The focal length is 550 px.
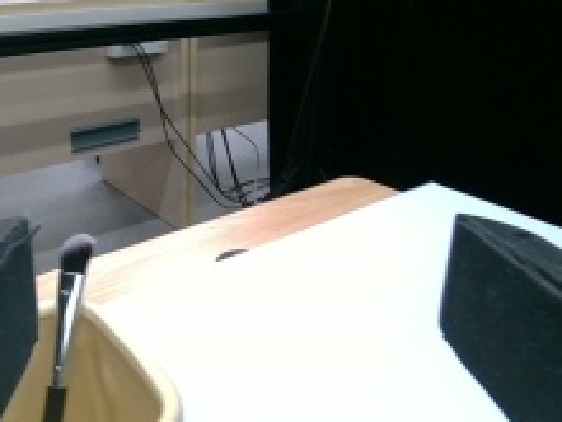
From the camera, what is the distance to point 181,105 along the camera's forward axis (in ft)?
5.337

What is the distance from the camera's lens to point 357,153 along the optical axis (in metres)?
1.690

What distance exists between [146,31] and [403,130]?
813 millimetres

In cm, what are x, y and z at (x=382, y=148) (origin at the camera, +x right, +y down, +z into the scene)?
(28.8, -18.3, 170.2)

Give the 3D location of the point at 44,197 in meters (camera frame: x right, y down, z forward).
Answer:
(-0.911, -0.055, 2.008)

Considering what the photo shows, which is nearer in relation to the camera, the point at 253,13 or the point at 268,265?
the point at 268,265

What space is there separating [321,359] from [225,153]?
5.496 ft

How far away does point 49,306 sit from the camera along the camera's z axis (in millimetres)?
188

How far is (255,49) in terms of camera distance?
5.770 ft

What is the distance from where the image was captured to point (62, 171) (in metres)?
2.245

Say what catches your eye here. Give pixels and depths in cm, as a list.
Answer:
- brush (62, 357): 17.9 cm

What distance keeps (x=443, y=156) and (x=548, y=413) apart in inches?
60.19

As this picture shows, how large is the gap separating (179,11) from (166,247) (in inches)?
42.56

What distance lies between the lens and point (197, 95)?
1.668m

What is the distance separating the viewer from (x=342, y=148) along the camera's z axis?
1.641 m

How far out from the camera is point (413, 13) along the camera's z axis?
153.0 cm

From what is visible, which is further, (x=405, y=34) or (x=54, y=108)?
(x=405, y=34)

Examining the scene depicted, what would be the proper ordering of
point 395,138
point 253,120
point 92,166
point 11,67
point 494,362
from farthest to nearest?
point 92,166
point 253,120
point 395,138
point 11,67
point 494,362
